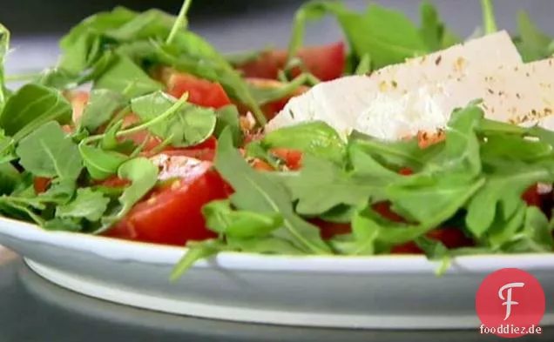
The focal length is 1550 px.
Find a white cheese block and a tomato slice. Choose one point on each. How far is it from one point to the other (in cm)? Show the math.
White cheese block: pixel (395, 82), depth ≈ 61.3 cm
Tomato slice: pixel (174, 204), depth ≈ 50.0 cm
Gap in the image plane ≈ 9.2 cm
Depth gap = 61.3 - 50.0 = 11.3 cm
Total distance = sqrt(gap in the image plane^2 + depth gap^2) = sqrt(9.2^2 + 11.3^2) = 14.6 cm
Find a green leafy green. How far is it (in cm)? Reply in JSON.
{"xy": [265, 197], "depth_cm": 48.4}
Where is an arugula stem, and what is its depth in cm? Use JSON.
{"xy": [147, 124], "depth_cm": 55.2}
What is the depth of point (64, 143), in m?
0.543
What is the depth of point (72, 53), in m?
0.687
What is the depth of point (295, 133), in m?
0.533
